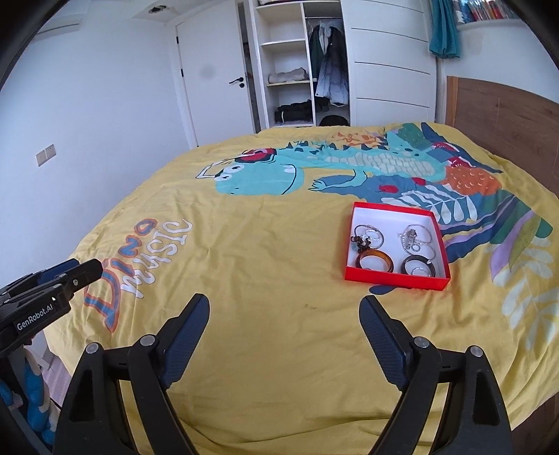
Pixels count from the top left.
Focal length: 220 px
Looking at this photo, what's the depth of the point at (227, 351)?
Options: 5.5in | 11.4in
11.4in

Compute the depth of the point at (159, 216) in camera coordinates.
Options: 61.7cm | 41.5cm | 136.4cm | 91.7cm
61.7cm

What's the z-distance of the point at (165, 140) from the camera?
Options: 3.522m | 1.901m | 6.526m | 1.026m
1.901m

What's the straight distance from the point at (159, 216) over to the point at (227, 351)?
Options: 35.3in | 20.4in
20.4in

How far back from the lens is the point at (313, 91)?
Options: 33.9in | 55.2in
55.2in

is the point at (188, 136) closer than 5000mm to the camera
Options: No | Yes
Yes

